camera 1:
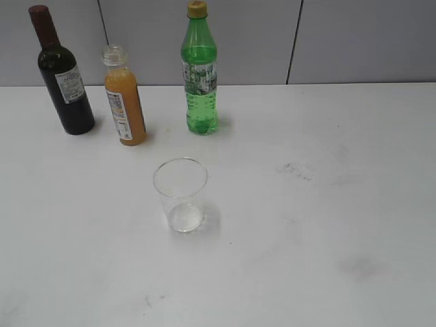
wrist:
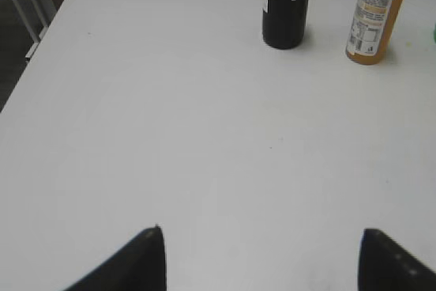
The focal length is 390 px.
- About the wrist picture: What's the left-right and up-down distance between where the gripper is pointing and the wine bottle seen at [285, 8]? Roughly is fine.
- Shift 35 millimeters right and 72 millimeters up.
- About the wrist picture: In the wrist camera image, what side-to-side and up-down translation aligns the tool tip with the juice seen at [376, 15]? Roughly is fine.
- About 142 millimeters right and 64 millimeters up.
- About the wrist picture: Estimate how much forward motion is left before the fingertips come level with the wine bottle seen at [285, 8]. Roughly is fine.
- About 437 millimeters, forward only.
